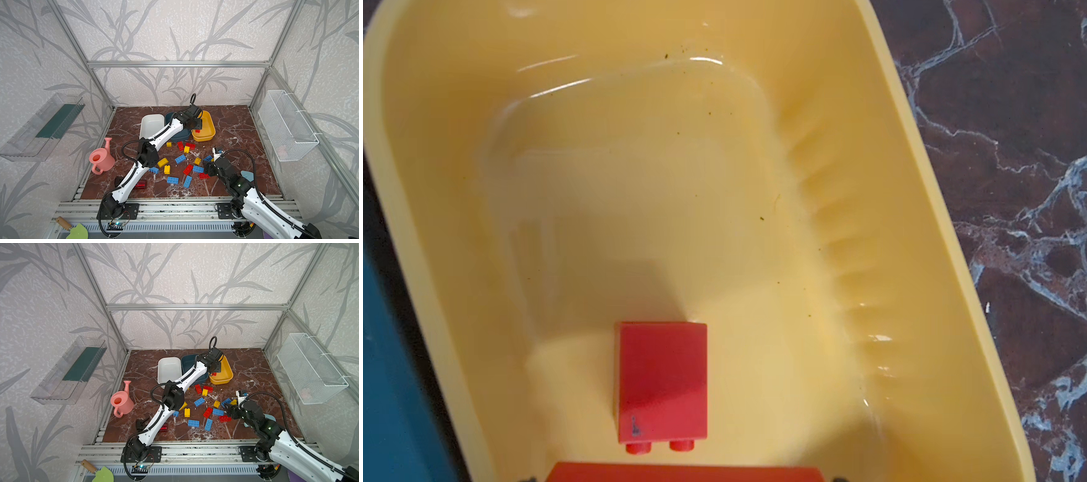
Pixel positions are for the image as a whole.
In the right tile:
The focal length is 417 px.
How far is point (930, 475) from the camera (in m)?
0.174
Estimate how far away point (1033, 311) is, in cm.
23.9
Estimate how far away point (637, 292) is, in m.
0.179
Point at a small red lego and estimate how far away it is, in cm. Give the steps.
Pixel: (663, 381)
Endpoints: (618, 384), (707, 384)
Span in the image = 707 - 618 = 89 px
Physical span ~ 3.1 cm
Depth = focal length * physical span / span in the image = 417 * 3.1 / 89 = 14.5 cm
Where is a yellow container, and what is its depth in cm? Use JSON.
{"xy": [927, 208], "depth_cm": 14.6}
